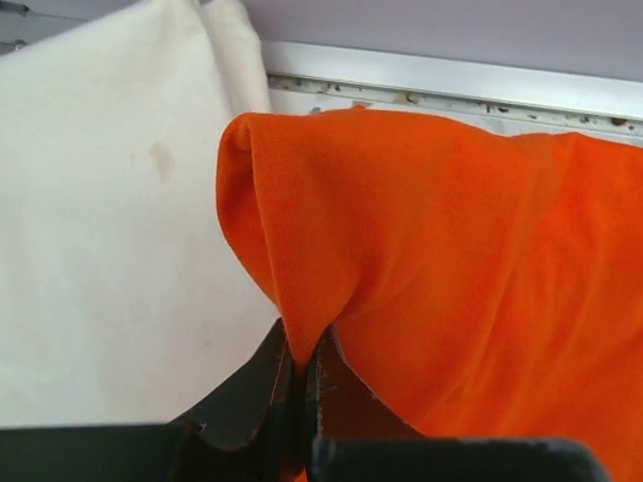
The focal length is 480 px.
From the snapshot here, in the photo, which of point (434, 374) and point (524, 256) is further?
point (524, 256)

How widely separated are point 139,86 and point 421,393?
0.190 m

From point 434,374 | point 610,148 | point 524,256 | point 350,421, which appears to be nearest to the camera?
point 350,421

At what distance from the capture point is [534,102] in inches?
9.84

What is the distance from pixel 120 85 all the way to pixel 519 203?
0.191 m

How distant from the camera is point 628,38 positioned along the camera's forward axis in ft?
0.684

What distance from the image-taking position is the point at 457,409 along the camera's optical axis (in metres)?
0.196

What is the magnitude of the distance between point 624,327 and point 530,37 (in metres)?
0.144

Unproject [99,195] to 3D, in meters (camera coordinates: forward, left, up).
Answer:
(0.238, 0.110, 0.023)

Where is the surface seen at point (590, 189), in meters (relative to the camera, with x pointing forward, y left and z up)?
(0.216, -0.124, 0.024)

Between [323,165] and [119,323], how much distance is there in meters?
0.156

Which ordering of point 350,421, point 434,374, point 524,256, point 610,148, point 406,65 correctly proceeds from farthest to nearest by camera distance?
point 406,65 → point 610,148 → point 524,256 → point 434,374 → point 350,421

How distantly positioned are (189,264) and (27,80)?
12.1 centimetres

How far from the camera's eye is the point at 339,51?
0.278 metres

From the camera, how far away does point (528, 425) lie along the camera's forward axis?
0.210m

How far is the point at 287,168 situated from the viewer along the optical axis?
120 mm

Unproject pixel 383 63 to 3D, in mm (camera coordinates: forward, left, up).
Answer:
(273, -36, 101)

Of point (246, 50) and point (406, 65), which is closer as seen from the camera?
point (246, 50)

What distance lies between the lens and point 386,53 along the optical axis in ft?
0.898

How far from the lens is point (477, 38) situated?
0.784ft

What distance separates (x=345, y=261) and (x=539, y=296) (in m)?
0.115

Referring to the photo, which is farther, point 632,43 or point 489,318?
point 632,43

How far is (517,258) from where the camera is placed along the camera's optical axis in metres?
0.194
